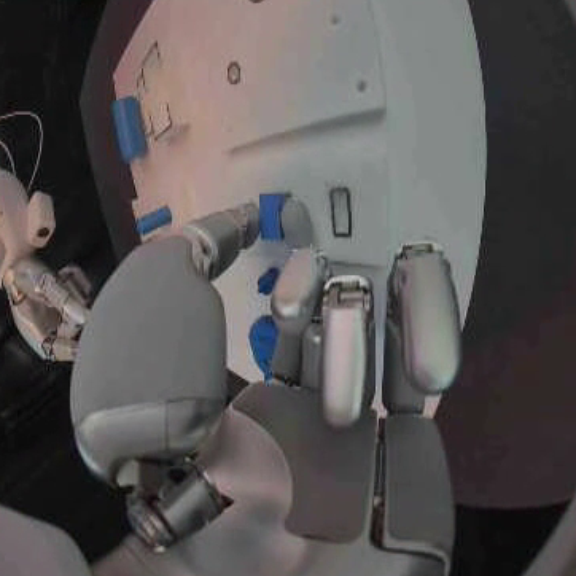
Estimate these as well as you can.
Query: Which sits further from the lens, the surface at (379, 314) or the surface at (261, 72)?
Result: the surface at (379, 314)
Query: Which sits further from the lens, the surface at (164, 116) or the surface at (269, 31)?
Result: the surface at (164, 116)
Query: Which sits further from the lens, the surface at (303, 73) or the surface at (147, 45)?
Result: the surface at (147, 45)
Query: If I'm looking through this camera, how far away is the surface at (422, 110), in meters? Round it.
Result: about 0.08m
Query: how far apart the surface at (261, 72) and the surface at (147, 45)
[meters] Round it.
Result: about 0.17m
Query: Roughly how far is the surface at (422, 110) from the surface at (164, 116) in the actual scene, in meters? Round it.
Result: about 0.19m
